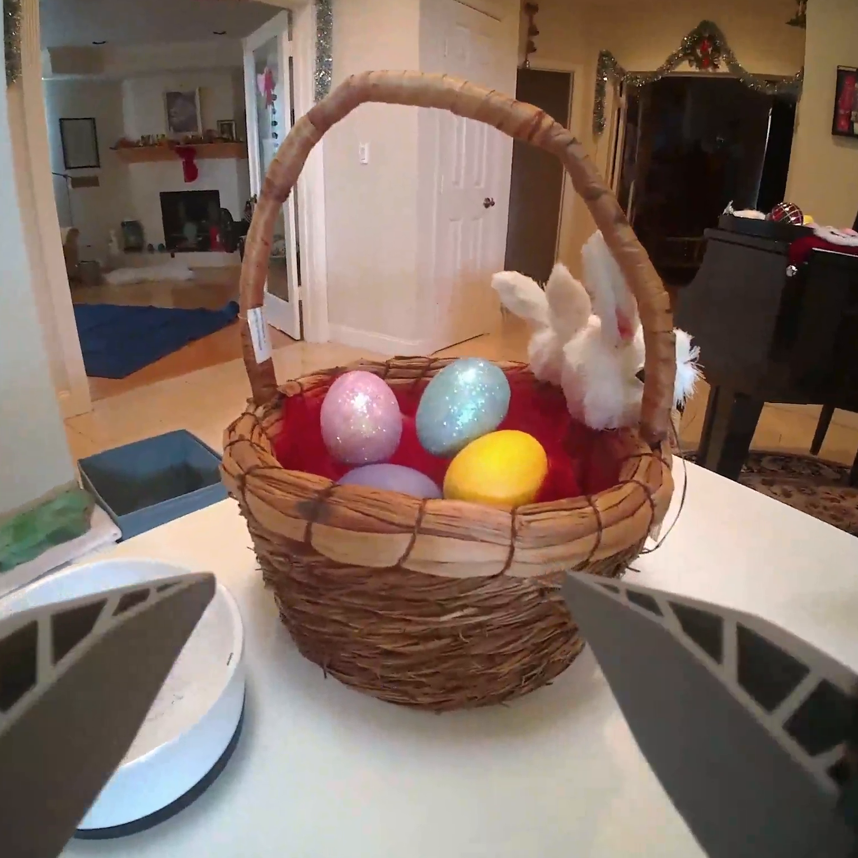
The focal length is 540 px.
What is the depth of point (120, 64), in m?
3.999
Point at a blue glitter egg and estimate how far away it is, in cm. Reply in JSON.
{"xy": [463, 406], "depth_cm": 25.5}
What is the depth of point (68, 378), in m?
2.539
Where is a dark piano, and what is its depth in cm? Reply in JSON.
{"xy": [834, 310], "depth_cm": 94.7}
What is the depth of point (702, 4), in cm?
337.7
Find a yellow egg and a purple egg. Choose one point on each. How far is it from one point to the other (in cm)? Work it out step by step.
Yellow egg: pixel (496, 470), depth ≈ 23.0 cm
Purple egg: pixel (388, 481), depth ≈ 23.9 cm
Difference across the image ≈ 4.6 cm
Depth difference = 23.9 − 23.0 = 0.9 cm
Distance = √(difference across the image² + depth difference²) = √(4.6² + 0.9²) = 4.7 cm
